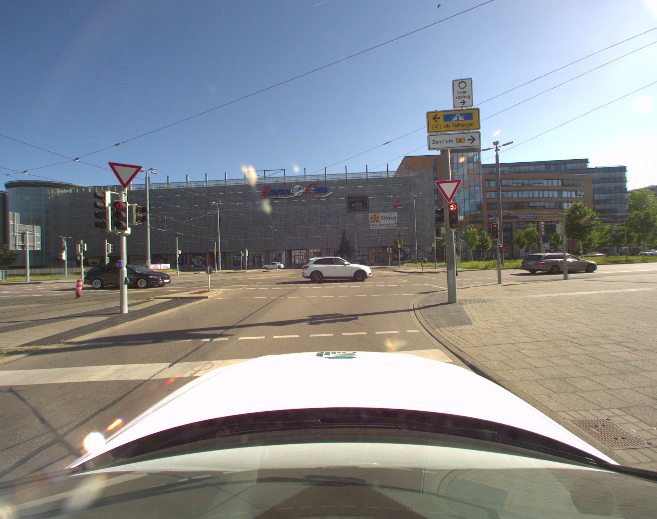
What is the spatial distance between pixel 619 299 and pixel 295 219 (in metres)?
60.5

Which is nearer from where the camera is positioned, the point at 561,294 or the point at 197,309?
the point at 197,309

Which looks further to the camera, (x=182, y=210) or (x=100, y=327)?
(x=182, y=210)

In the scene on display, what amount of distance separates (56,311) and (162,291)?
5.31m

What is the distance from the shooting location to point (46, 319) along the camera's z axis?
21.5 feet

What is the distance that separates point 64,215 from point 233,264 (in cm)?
5131

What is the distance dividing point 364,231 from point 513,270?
140 ft

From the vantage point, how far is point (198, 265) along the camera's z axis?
6526 cm

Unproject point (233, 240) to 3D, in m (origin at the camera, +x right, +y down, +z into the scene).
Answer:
(-26.03, -4.57, 64.30)

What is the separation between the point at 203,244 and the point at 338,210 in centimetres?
3638

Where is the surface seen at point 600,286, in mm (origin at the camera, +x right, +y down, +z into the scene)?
(10376, 1101, 9531)

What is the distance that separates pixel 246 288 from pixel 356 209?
52.2 metres

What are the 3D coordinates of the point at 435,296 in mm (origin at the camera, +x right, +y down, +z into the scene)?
(3867, 1451, 9288)

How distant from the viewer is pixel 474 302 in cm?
778

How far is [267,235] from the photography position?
63.7 meters

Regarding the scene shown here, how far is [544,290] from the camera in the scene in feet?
30.9

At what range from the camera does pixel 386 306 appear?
25.7ft

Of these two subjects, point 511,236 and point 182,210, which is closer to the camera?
point 511,236

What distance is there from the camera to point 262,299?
31.4 ft

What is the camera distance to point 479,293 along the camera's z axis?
964 centimetres

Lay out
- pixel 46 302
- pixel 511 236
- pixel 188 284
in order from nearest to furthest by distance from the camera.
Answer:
pixel 46 302, pixel 188 284, pixel 511 236

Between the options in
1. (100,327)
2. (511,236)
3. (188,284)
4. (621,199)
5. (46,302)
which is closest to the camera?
(100,327)

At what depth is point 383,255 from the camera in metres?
64.7
